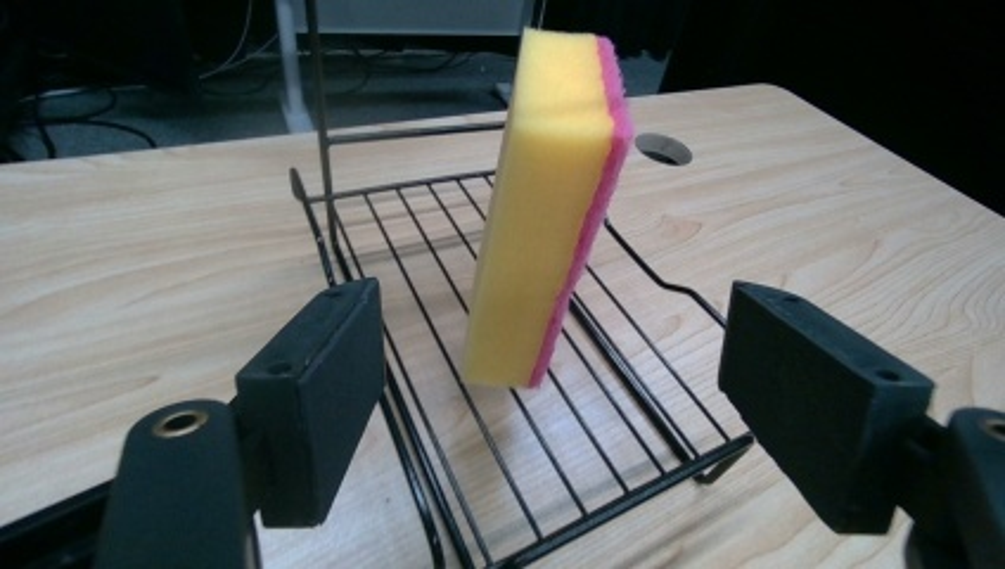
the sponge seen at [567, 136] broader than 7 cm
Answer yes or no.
no
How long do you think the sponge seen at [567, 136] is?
12.2 cm
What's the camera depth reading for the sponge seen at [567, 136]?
12.5 cm
